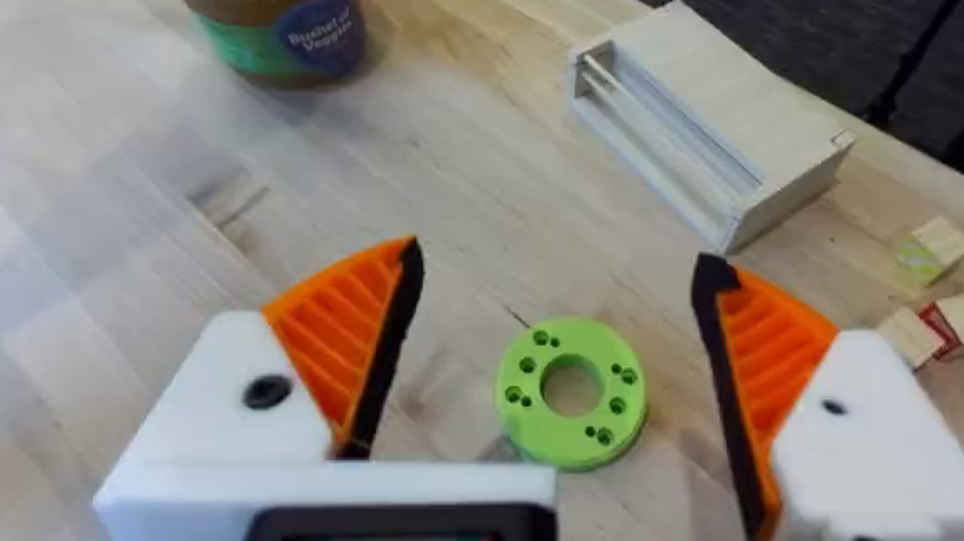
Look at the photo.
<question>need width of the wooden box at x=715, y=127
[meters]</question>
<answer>The wooden box at x=715, y=127: about 0.120m.</answer>
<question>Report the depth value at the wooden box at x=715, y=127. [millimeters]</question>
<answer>424mm or so.</answer>
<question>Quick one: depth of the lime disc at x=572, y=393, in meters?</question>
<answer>Close to 0.374m.</answer>
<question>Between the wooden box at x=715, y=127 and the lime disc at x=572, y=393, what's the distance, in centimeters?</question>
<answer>roughly 20.3cm</answer>
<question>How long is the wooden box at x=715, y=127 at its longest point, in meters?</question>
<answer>About 0.191m.</answer>
